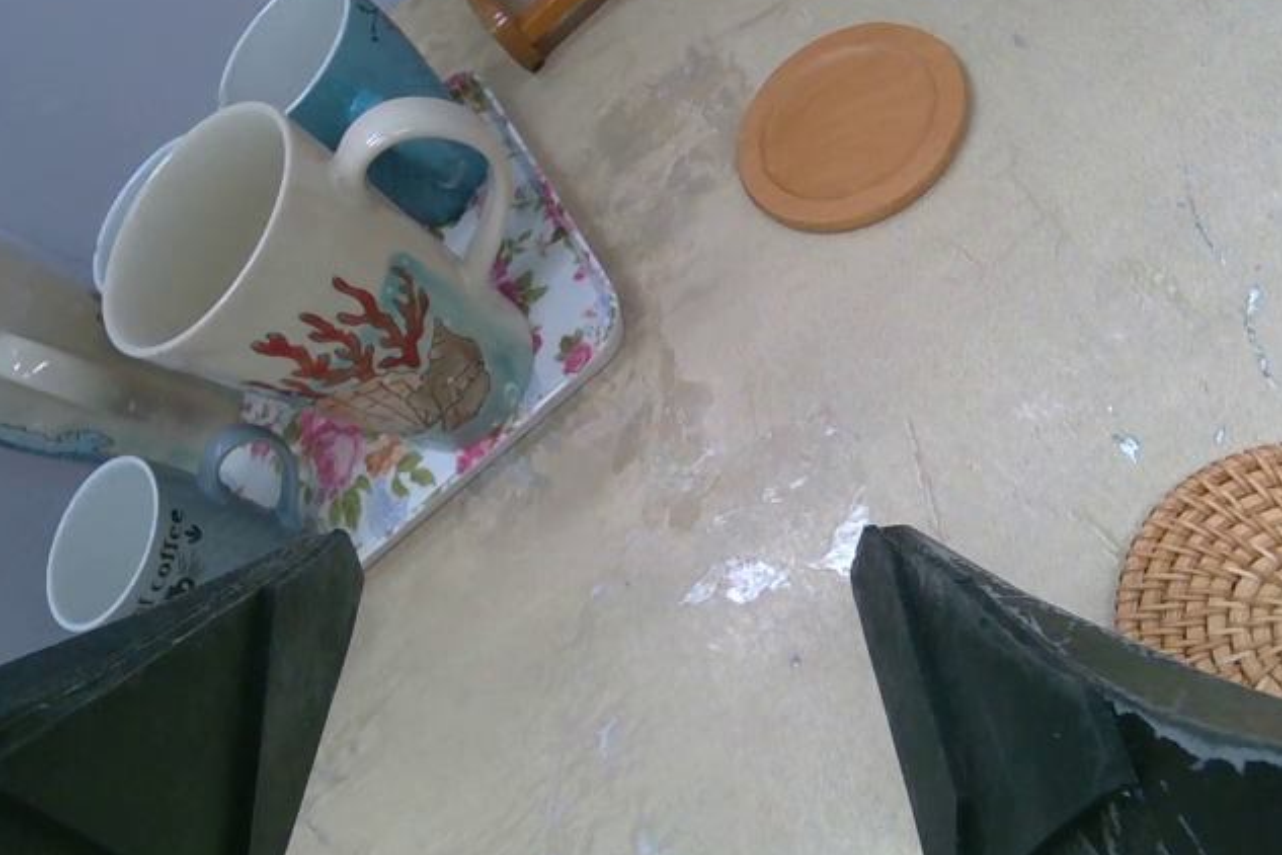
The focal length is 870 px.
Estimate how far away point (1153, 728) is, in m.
0.07
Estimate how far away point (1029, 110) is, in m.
0.30
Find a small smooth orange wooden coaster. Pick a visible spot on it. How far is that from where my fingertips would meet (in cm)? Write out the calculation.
Where the fingertips would meet: pixel (609, 547), depth ~ 14.8 cm
Small smooth orange wooden coaster: pixel (859, 108), depth ~ 33.0 cm
Ahead = object depth - fingertip depth = 33.0 - 14.8 = 18.2 cm
Right of the fingertips ~ 8.6 cm
Down from the fingertips ~ -13.6 cm
Distance = sqrt(ahead**2 + right**2 + down**2) = sqrt(18.2**2 + 8.6**2 + (-13.6)**2) = 24.3 cm
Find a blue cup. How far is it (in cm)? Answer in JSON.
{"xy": [359, 51], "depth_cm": 34.9}
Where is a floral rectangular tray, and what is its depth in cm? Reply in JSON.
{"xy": [375, 481], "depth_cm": 39.8}
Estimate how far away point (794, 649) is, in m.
0.28
